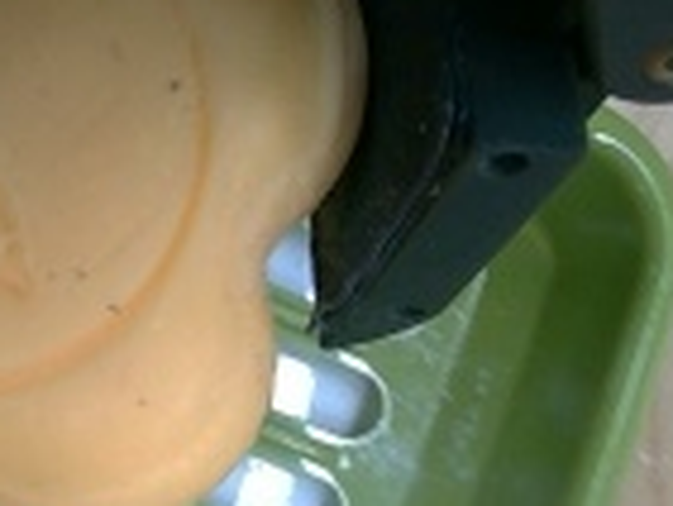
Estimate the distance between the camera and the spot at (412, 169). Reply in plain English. It's roughly 7.5 cm from the lens.
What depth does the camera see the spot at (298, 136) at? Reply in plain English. 6.9 cm, roughly.
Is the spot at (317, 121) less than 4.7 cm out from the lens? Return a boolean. False
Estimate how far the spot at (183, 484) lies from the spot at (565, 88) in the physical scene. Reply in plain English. That's roughly 3.5 cm.
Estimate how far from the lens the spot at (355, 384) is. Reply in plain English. I'd say 16.2 cm.
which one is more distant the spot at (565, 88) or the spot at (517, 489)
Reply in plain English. The spot at (517, 489) is further.
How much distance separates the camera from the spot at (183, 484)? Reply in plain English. Close to 6.8 cm.
